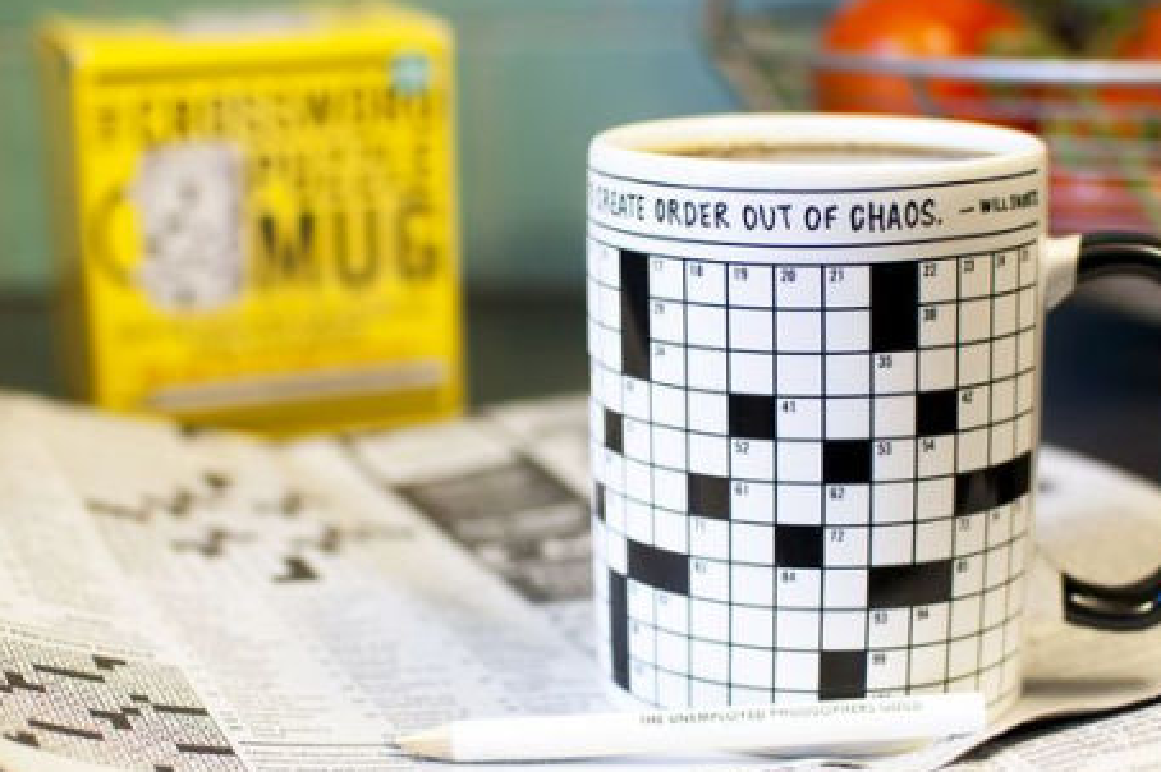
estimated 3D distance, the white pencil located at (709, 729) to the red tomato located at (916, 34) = 32.9 cm.
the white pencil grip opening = 0.8 cm.
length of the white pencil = 10.9 cm.
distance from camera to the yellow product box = 84.6 cm.
